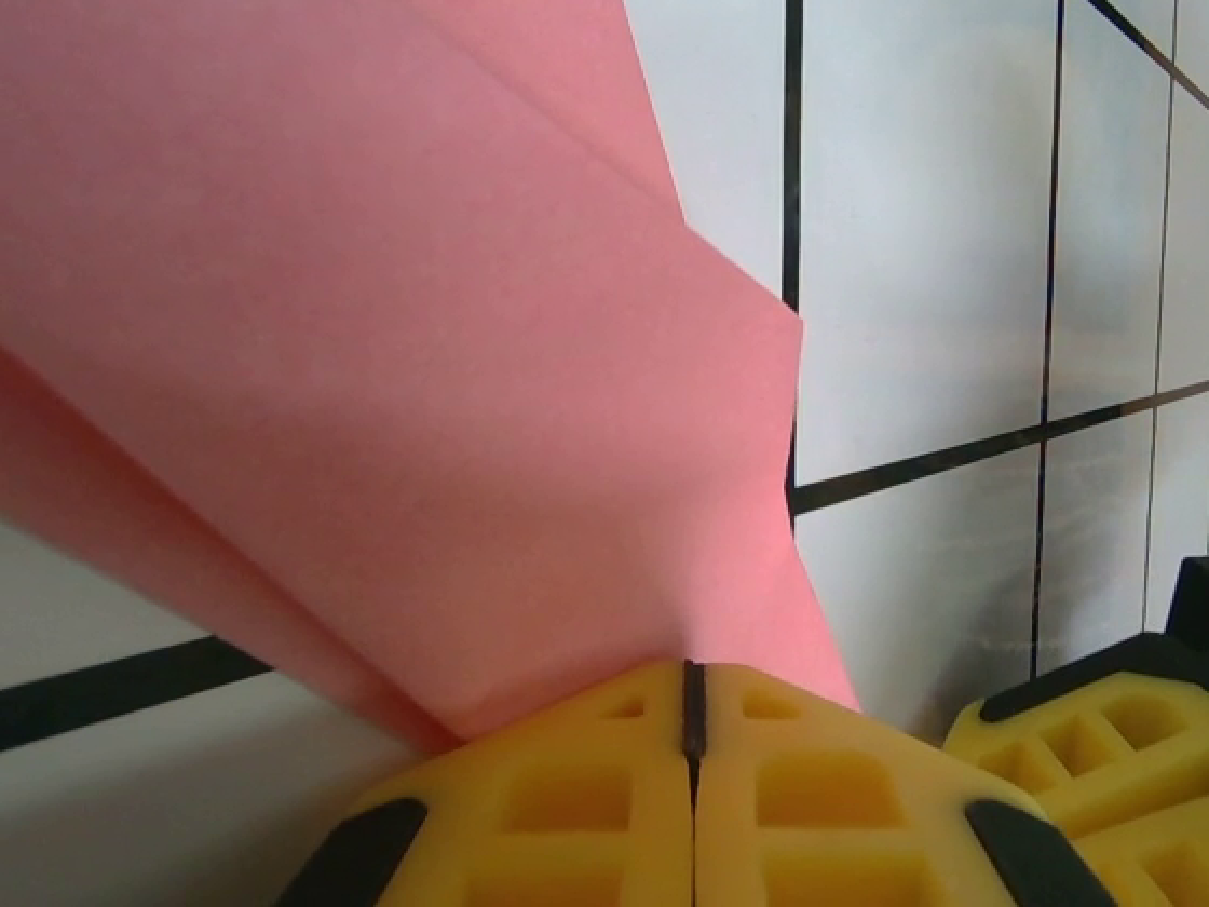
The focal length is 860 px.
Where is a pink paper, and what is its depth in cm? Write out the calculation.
Pixel: (435, 361)
Endpoints: (219, 529), (564, 123)
Span in pixels = √((564 - 219)² + (529 - 123)²) = 533 px
Physical span ≈ 4.7 cm
Depth = focal length × physical span / span in pixels = 860 × 4.7 / 533 = 7.6 cm
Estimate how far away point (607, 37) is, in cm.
8.7
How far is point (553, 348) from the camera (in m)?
0.082
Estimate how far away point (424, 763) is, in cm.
6.9
